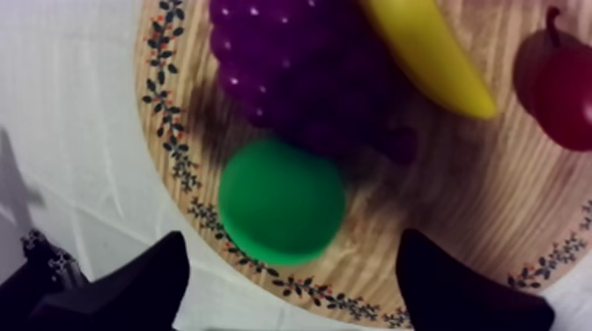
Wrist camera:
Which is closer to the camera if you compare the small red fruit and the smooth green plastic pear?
The small red fruit.
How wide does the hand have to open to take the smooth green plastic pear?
0.061 m.
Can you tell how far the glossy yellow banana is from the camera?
0.122 m.
